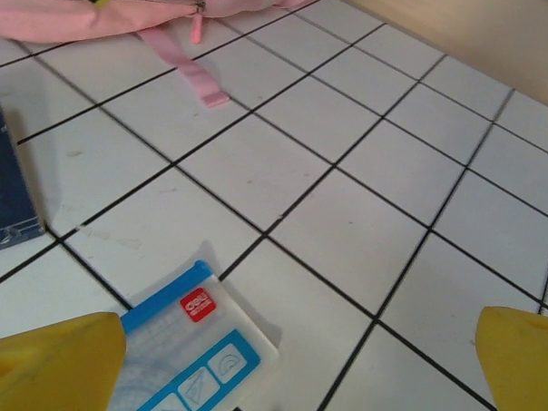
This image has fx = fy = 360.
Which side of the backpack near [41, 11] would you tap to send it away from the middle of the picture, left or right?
right
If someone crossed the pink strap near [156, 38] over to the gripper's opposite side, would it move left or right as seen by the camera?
right
